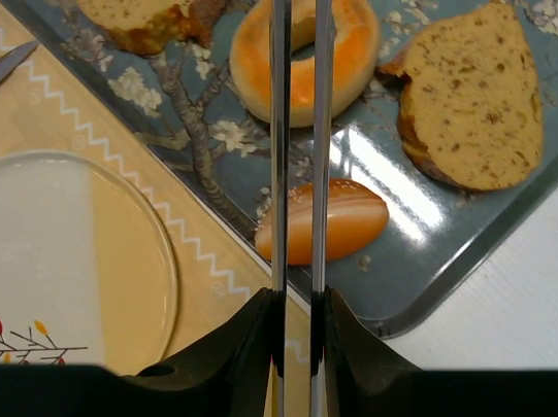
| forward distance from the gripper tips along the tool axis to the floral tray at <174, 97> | 19.0 centimeters. |
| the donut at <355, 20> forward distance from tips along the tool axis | 17.6 centimeters. |
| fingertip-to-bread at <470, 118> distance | 17.2 centimeters. |
